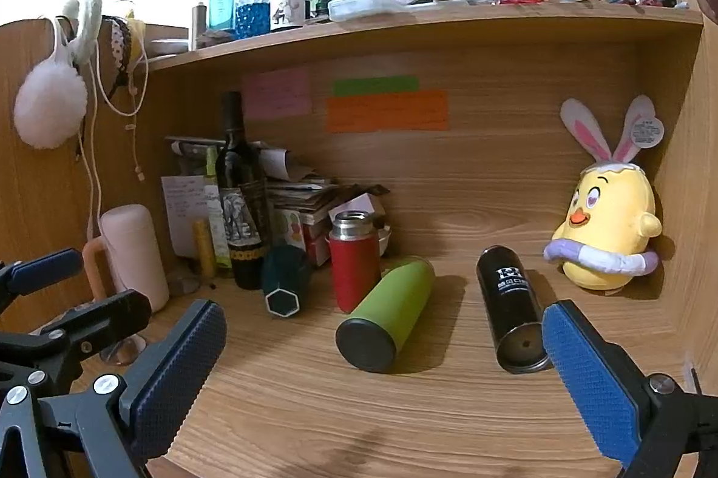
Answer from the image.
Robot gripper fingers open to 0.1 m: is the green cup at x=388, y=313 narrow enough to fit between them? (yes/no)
Yes
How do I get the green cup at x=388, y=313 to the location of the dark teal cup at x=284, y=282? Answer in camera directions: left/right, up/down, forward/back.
Left: 0.129 m; up: 0.010 m; forward: 0.091 m
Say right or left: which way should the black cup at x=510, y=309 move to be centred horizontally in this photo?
Left
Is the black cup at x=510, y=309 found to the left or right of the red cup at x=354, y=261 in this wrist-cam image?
Right
